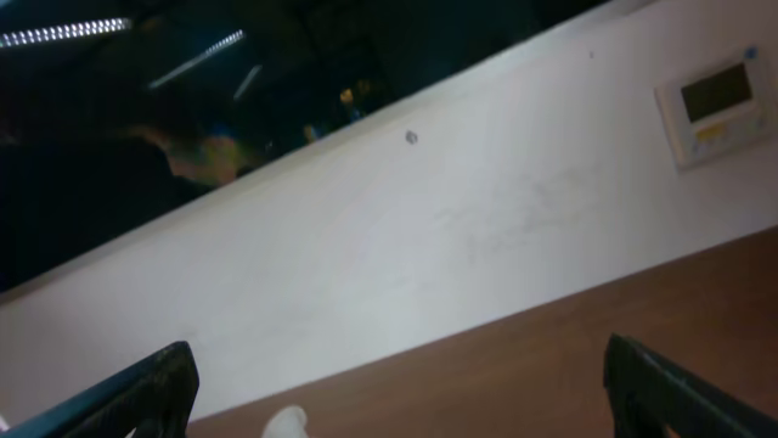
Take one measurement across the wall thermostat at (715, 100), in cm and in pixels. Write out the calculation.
True span ~ 12.0 cm
Edges: (704, 68), (734, 149)
Apparent span = sqrt((734 - 704)**2 + (149 - 68)**2) = 86 px
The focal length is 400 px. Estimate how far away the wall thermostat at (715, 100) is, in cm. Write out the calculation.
Distance from the camera = focal length * true span / apparent span = 400 * 12.0 / 86 = 55.8 cm
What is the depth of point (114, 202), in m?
0.735
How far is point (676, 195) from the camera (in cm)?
57.1
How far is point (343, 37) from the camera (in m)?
0.611
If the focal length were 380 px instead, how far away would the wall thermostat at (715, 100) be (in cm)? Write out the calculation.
Distance from the camera = focal length * true span / apparent span = 380 * 12.0 / 86 = 53.0 cm
